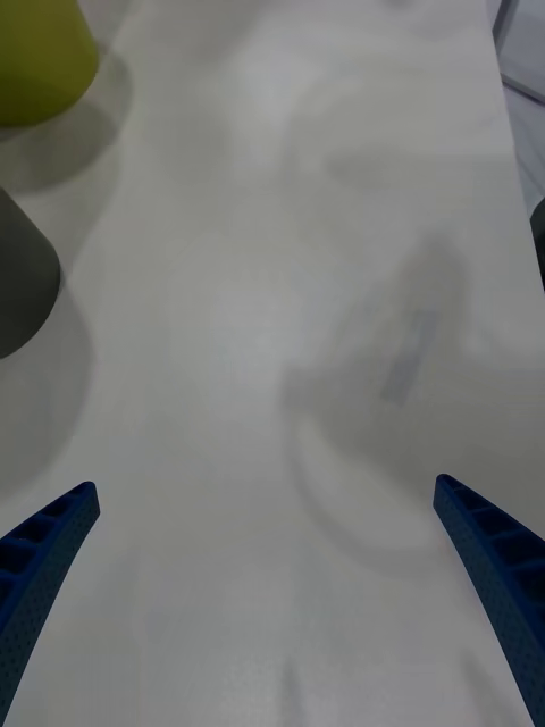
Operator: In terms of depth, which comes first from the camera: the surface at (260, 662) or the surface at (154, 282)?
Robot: the surface at (260, 662)
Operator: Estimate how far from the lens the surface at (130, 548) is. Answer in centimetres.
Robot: 34.2 cm
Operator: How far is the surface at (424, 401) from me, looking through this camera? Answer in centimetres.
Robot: 34.3 cm
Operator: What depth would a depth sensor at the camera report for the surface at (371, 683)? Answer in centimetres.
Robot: 29.4 cm
